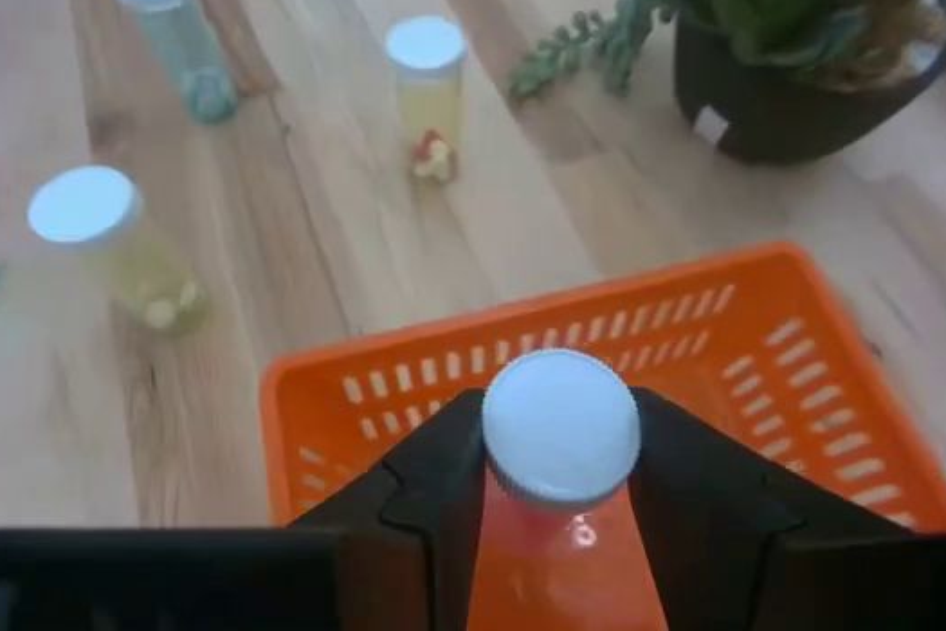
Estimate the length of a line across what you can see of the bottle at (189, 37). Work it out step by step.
Real size: about 2.4 cm
Edge pixels: (157, 58), (209, 25)
Apparent size = sqrt((209 - 157)^2 + (58 - 25)^2) = 62 px
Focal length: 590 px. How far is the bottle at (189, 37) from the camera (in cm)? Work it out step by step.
Depth = focal length * real size / apparent size = 590 * 2.4 / 62 = 22.8 cm
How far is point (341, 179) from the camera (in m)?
0.242
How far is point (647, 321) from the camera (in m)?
0.176
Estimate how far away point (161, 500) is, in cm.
18.0
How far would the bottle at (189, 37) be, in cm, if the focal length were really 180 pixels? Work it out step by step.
Depth = focal length * real size / apparent size = 180 * 2.4 / 62 = 7.0 cm
